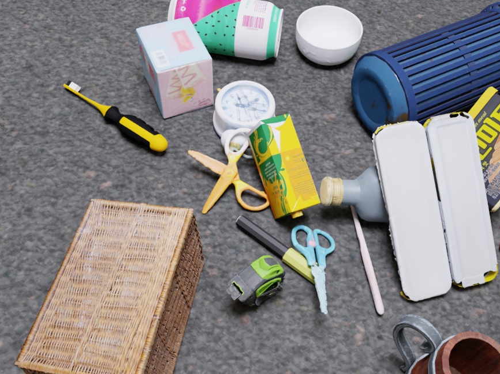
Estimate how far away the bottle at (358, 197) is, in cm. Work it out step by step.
Opposite edges: (319, 193), (382, 193)
True span across the line of sight ≈ 7.7 cm
Span in pixels = 382 - 319 = 63 px
Focal length ≈ 530 px
Distance from the camera = focal length * true span / span in pixels = 530 * 7.7 / 63 = 64.8 cm
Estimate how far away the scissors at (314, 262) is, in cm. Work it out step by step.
Opposite edges: (292, 229), (327, 313)
True span across the line of sight ≈ 10.6 cm
Span in pixels = sqrt((327 - 292)^2 + (313 - 229)^2) = 91 px
Distance from the camera = focal length * true span / span in pixels = 530 * 10.6 / 91 = 61.7 cm
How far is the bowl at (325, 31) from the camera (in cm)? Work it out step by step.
Opposite edges: (295, 34), (362, 34)
True span across the line of sight ≈ 10.7 cm
Span in pixels = 362 - 295 = 67 px
Distance from the camera = focal length * true span / span in pixels = 530 * 10.7 / 67 = 84.6 cm
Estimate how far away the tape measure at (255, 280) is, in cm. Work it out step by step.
Opposite edges: (232, 299), (281, 266)
True span across the line of sight ≈ 6.5 cm
Span in pixels = sqrt((281 - 232)^2 + (299 - 266)^2) = 59 px
Distance from the camera = focal length * true span / span in pixels = 530 * 6.5 / 59 = 58.4 cm
